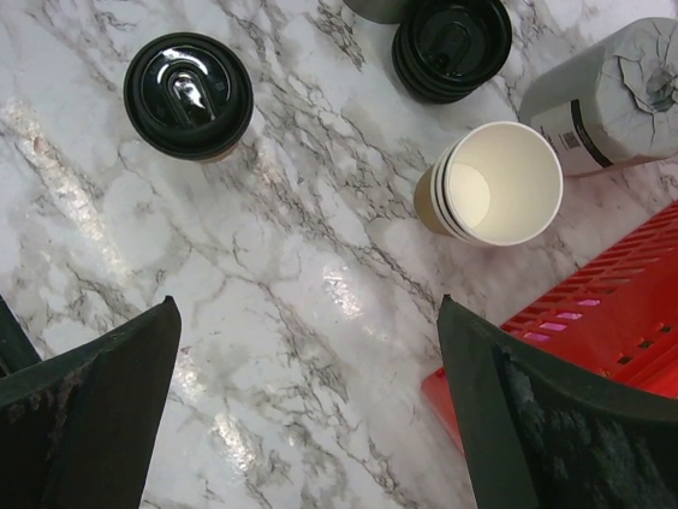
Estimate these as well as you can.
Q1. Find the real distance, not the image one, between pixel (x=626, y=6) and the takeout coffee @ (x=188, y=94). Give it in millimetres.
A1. 451 mm.

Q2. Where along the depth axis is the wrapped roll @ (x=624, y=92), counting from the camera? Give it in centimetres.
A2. 35.3 cm.

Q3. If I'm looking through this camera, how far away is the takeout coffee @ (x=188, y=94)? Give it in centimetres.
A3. 31.6 cm.

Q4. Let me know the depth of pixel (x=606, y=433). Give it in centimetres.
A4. 6.3 cm.

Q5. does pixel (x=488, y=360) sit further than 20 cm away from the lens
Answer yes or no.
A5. No.

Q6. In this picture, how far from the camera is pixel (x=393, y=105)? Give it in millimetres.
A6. 444 mm.

